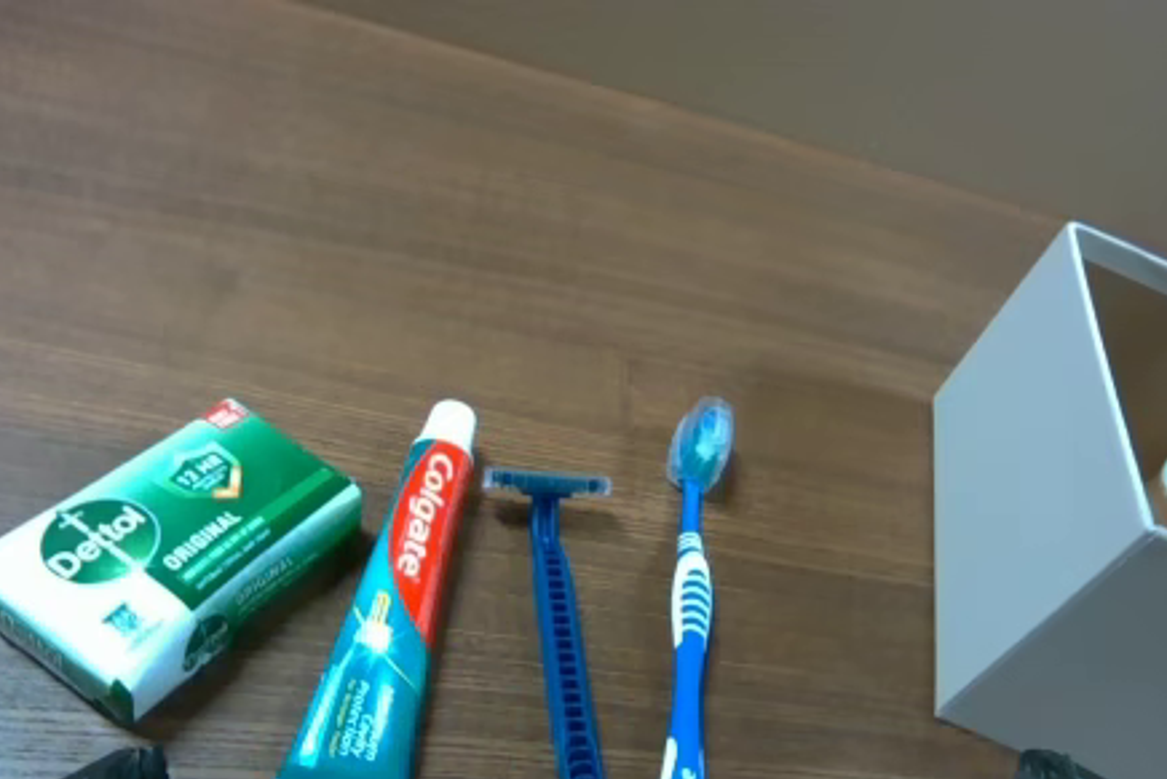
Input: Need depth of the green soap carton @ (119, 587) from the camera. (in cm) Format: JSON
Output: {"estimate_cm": 21.3}
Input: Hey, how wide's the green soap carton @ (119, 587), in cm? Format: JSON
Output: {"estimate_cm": 5.3}
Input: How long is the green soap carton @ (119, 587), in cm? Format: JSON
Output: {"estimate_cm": 8.6}
